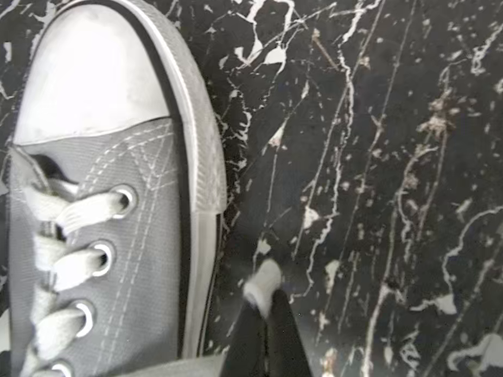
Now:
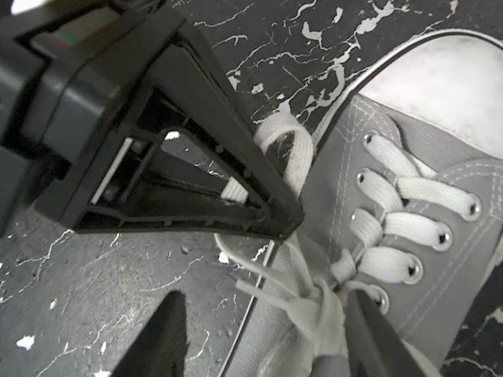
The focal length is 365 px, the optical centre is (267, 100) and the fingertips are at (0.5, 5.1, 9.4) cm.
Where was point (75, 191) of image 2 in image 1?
out of view
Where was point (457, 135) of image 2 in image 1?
[79, 134]
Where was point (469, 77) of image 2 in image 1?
[75, 59]
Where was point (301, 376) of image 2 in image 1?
out of view
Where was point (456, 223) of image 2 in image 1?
[111, 230]
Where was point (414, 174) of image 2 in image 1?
[63, 206]
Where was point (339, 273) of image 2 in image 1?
[25, 376]
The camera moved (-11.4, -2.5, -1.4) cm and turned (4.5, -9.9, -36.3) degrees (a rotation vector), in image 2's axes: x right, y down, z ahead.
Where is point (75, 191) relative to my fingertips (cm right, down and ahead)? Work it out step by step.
Match in image 1: out of view, so can't triangulate
Estimated depth ≈ 10.7 cm
Right of the camera ≈ -5.6 cm
Down from the camera ≈ 2.5 cm
Offset = (right, down, depth) - fingertips = (-5.6, 2.5, 10.7) - (0.5, 5.1, 9.4) = (-6.1, -2.6, 1.3) cm
Between the fingers? no
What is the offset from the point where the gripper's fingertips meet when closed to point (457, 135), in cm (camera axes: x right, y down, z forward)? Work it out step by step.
Match in image 1: (79, 134)
Lens distortion: small
With the camera's turn undone = (79, 134) rotated by (-4.5, 9.9, 36.3) degrees = (156, 66)
Parallax in x = 156 - 457 = -301 px
Pixels from centre = 156 - 267 = -111 px
Depth = (focal length × move right - pixels from centre × move ahead) / parallax = (365 × (-11.4) - (-111) × (-1.4)) / (-301) = (-4161 - 155.4) / (-301) = -4316.4 / (-301) = 14.3 cm
Right of the camera = (x - centre x) × depth / focal length = (457 - 267) × 14.3 / 365 = 7.4 cm
Down from the camera = (y - centre y) × depth / focal length = (135 - 100) × 14.3 / 365 = 1.4 cm
Offset = (right, down, depth) - fingertips = (7.4, 1.4, 14.3) - (0.5, 5.1, 9.4) = (6.9, -3.7, 4.9) cm
Between the fingers? no
